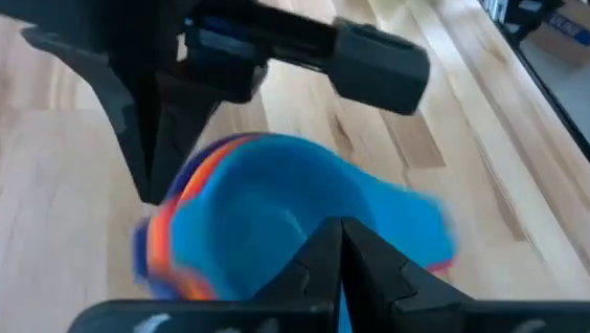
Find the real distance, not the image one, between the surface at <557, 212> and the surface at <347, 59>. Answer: 26.2 centimetres
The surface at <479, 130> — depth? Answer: 28.6 centimetres
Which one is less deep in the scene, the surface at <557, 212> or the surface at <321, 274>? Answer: the surface at <321, 274>
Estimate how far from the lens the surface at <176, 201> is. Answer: 10.3 centimetres
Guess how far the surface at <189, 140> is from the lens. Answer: 13.6 centimetres
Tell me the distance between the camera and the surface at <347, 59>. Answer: 10.4 centimetres
